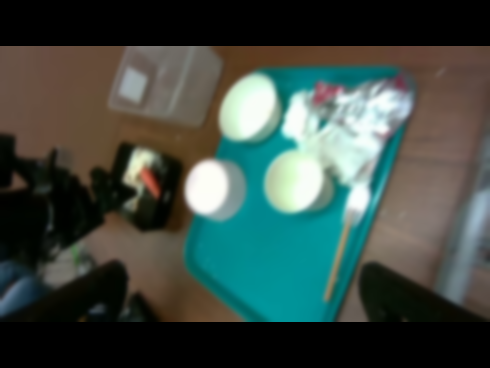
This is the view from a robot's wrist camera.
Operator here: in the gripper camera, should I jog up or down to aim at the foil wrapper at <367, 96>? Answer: Up.
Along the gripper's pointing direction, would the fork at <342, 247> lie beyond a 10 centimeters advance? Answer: Yes.
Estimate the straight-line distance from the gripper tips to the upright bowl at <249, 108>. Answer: 40.8 centimeters.
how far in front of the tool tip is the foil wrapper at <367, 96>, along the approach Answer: 25.6 centimeters.
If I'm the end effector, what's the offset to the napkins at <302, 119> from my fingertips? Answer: 8.8 centimeters to the right, then 0.2 centimeters up, then 31.6 centimeters forward.
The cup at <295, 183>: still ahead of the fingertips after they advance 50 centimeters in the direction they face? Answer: No.
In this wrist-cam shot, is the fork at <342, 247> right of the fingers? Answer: Yes.
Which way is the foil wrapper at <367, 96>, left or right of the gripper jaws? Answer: Right.
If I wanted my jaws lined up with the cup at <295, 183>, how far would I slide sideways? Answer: 6.5 centimeters to the right.
